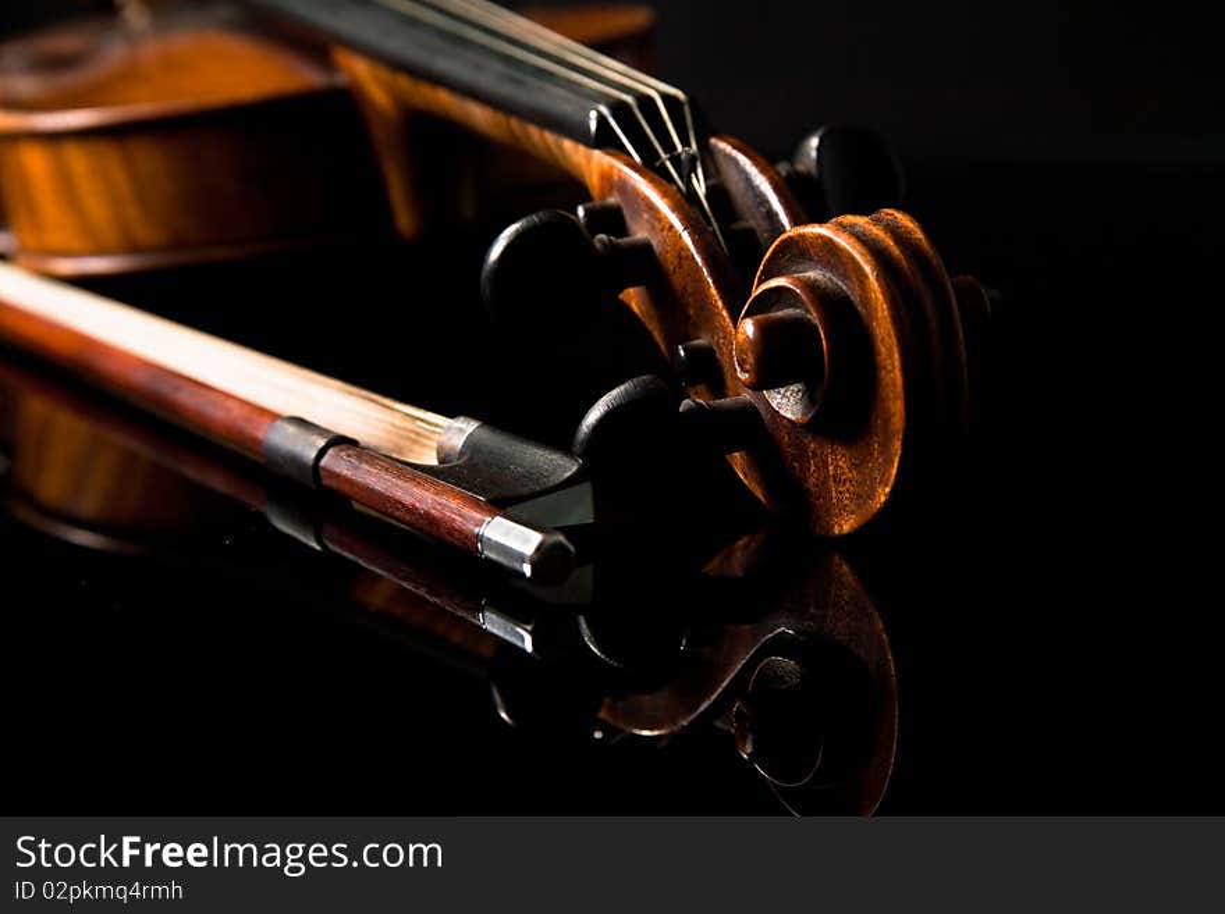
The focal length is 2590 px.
The tuning peg at (561, 265): how wide?
Answer:
0.8 in.
How far back from the lens is the tuning peg at (561, 265)?
Answer:
19.2 in.
